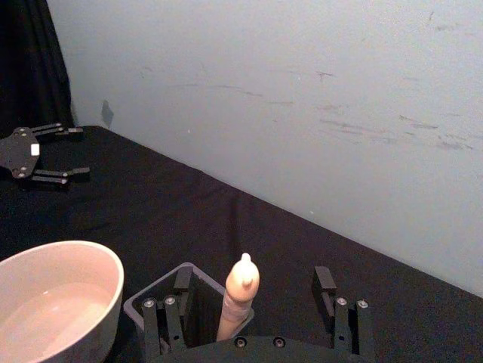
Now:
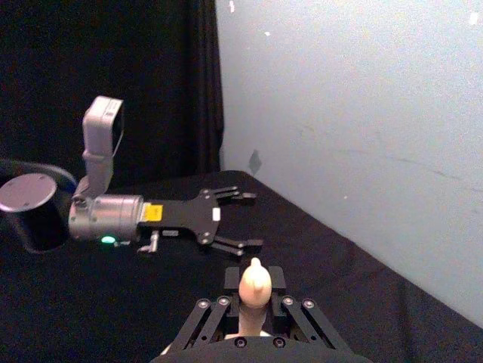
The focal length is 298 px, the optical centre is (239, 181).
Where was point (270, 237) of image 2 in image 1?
[121, 179]
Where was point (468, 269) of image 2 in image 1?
[277, 170]
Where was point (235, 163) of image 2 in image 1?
[89, 118]
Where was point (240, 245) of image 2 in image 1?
[64, 174]
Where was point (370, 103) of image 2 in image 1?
[192, 36]
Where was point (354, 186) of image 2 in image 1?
[193, 119]
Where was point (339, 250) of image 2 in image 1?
[186, 179]
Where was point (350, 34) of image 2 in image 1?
out of view
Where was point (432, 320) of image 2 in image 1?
[254, 215]
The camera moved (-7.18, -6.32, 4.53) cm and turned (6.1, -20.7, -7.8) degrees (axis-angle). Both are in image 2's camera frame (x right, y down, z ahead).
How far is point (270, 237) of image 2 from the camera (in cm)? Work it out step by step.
In image 1: (121, 179)
Lens distortion: small
With the camera's turn undone = (121, 179) rotated by (-6.1, 20.7, 7.8) degrees = (233, 202)
Parallax in x = 233 − 270 = -37 px
Pixels from centre = 233 − 239 = -6 px
Depth = (focal length × move right − pixels from centre × move ahead) / parallax = (298 × (-7.18) − (-6) × 4.53) / (-37) = (-2139.64 − (-27.18)) / (-37) = -2112.46 / (-37) = 57.1 cm
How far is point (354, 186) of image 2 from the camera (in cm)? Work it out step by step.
In image 1: (193, 119)
Lens distortion: small
With the camera's turn undone = (193, 119) rotated by (-6.1, 20.7, 7.8) degrees = (308, 153)
Parallax in x = 308 − 354 = -46 px
Pixels from centre = 308 − 239 = 69 px
Depth = (focal length × move right − pixels from centre × move ahead) / parallax = (298 × (-7.18) − 69 × 4.53) / (-46) = (-2139.64 − 312.57) / (-46) = -2452.21 / (-46) = 53.3 cm
